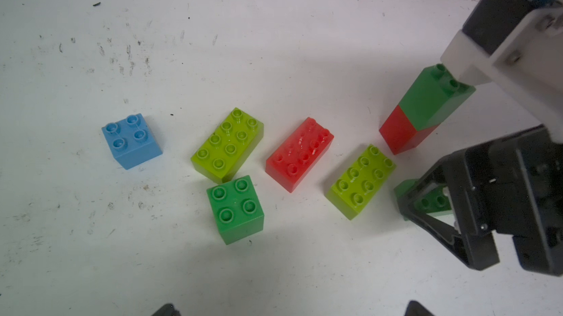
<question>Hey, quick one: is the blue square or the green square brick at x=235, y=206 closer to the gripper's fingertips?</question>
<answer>green square brick</answer>
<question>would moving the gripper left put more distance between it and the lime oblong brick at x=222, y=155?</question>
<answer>no</answer>
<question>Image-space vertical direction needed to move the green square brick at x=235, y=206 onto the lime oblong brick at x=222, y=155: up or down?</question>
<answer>up</answer>
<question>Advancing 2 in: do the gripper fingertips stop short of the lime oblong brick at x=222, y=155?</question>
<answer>yes</answer>
